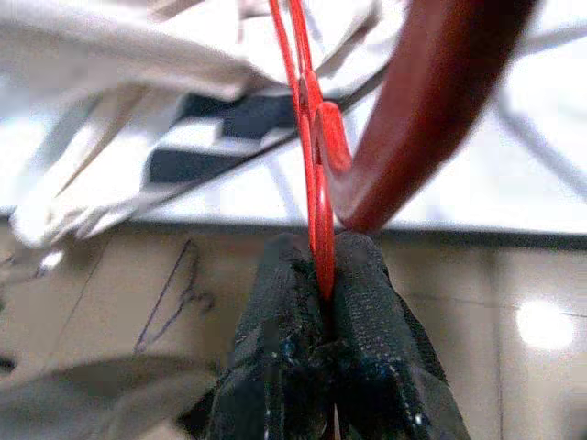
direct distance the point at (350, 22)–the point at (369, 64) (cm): 2.3
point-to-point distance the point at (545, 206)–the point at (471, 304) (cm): 72.1
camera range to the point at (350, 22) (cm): 17.1
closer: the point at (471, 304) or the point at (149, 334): point at (471, 304)
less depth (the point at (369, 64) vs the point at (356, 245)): point at (356, 245)
